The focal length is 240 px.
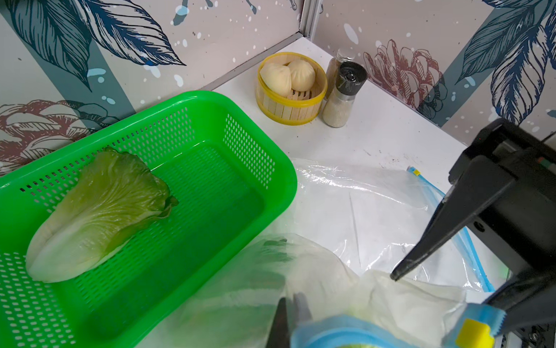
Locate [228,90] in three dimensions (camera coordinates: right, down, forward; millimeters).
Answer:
(-119, -191, 592)

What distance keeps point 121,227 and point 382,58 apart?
2.427 feet

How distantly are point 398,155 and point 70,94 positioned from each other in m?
0.652

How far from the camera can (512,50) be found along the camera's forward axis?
0.497 m

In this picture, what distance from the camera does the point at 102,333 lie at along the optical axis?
33.6 cm

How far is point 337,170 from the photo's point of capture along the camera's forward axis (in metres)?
0.516

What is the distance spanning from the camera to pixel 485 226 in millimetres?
157

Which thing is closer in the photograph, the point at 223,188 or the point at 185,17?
the point at 223,188

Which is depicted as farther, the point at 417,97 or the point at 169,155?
the point at 417,97

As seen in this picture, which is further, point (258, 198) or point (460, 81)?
point (460, 81)

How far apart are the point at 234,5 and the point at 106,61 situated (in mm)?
306

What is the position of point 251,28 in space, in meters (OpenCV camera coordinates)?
(-0.071, -0.369, 0.650)

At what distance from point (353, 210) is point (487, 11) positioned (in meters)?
0.490

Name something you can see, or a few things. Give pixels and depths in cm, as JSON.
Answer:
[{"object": "green basket", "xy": [205, 95], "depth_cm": 44.2}]

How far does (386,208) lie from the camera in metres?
0.484

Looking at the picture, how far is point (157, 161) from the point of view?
456 mm

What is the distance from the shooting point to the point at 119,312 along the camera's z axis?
35.0 cm

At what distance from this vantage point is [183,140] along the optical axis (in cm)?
47.2
